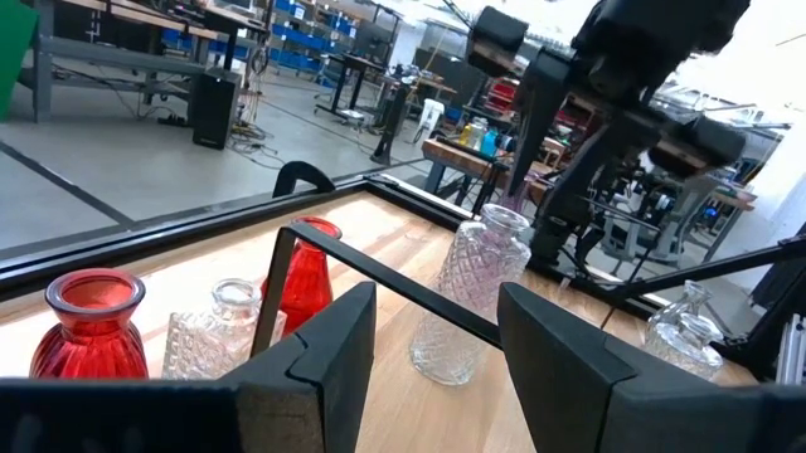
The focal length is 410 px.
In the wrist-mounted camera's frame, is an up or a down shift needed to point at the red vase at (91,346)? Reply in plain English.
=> In the wrist camera image, pointing straight at the red vase at (91,346) requires the gripper to move down.
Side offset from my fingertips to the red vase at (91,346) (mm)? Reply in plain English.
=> The left/right displacement of the red vase at (91,346) relative to the tool tip is 158 millimeters left.
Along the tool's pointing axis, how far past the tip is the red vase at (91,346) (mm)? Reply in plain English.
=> The forward distance from the fingertips along the tool axis to the red vase at (91,346) is 62 millimeters.
